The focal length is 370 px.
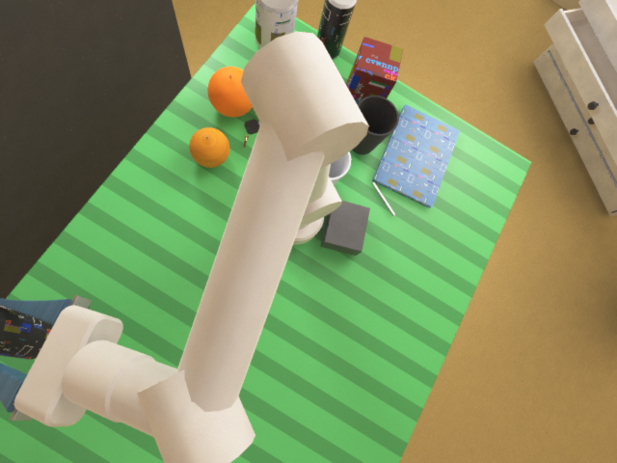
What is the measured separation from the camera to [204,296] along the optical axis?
0.29 meters

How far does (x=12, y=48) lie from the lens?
25.32 inches

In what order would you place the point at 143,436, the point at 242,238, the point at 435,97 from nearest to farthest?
the point at 242,238
the point at 143,436
the point at 435,97

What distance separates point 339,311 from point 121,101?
817 millimetres

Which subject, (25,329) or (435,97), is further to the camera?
(435,97)

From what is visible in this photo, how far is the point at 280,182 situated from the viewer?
266 mm

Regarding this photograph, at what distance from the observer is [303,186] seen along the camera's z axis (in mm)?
274

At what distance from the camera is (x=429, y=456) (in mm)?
1184

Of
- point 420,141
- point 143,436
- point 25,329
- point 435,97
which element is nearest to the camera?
point 25,329

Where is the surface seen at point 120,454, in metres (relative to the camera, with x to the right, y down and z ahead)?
(-0.270, 0.322, 0.531)

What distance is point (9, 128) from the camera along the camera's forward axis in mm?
725

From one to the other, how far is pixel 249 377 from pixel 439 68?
58.69 inches

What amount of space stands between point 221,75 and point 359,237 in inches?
14.01

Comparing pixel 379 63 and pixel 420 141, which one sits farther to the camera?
pixel 420 141

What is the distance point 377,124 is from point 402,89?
13.3 cm

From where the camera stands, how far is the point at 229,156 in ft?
2.17

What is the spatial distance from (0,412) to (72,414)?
0.936 ft

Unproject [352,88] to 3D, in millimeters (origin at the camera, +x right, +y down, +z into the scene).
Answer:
(77, -253, 650)

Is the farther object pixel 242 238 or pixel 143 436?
pixel 143 436

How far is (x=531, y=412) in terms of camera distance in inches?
49.82

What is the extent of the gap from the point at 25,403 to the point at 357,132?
0.38m

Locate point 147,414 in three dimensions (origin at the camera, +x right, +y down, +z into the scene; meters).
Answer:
(-0.126, 0.143, 0.289)

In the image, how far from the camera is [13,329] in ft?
1.40
